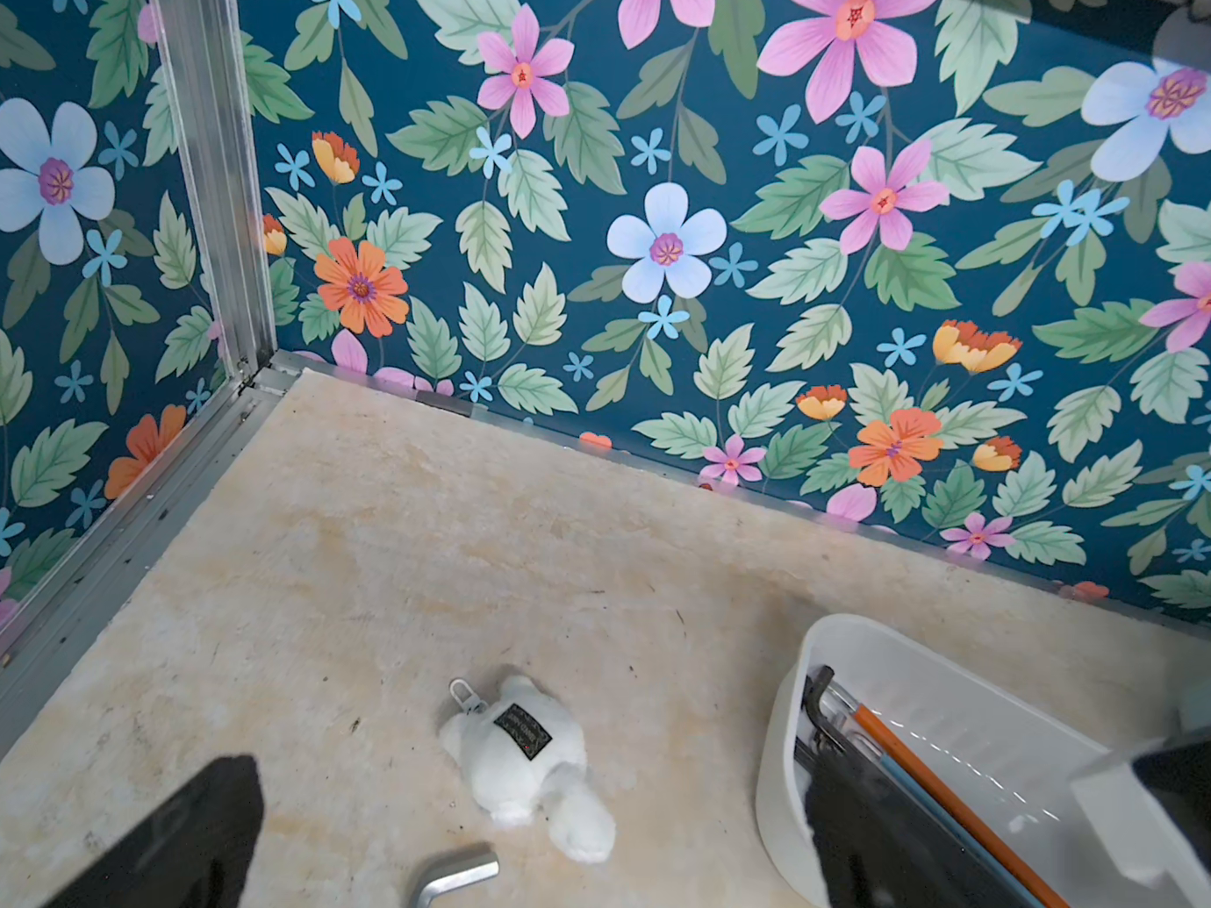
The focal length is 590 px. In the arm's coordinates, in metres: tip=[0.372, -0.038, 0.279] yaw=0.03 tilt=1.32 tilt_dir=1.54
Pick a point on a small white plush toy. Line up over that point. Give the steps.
Small white plush toy: at (512, 742)
Spot straight below the gripper: below the image
Error right in the image ~ 0.028 m
Error up in the image ~ 0.102 m
Image right, in the arm's axes = (cos(yaw), sin(yaw)) = (cos(0.03), sin(0.03)) = (1.000, 0.030)
Image up, in the arm's axes = (-sin(yaw), cos(yaw)) = (-0.030, 1.000)
Move = error right * image right + error up * image up = 0.028 * (1.000, 0.030) + 0.102 * (-0.030, 1.000) = (0.025, 0.103) m
New position = tip + move = (0.372, -0.038) + (0.025, 0.103) = (0.397, 0.065) m
Length of the move = sqrt(0.025**2 + 0.103**2) = 0.106 m
Lined up to begin with (within 0.02 m)? 0.106 >= 0.02, so no
